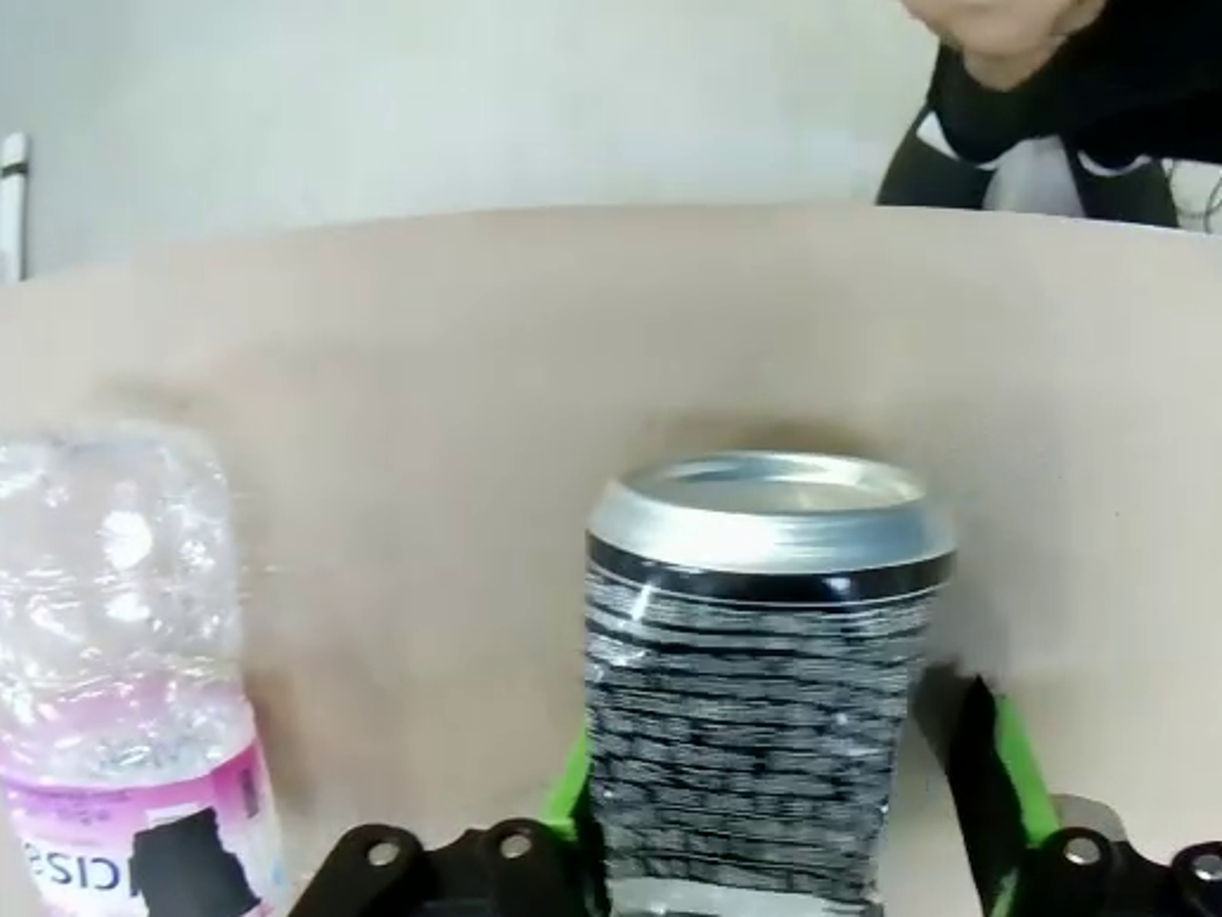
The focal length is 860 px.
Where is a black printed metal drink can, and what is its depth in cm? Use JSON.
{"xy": [766, 586], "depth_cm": 10.0}
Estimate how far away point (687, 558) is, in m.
0.100
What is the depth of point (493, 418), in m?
0.144
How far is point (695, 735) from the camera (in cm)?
10.8
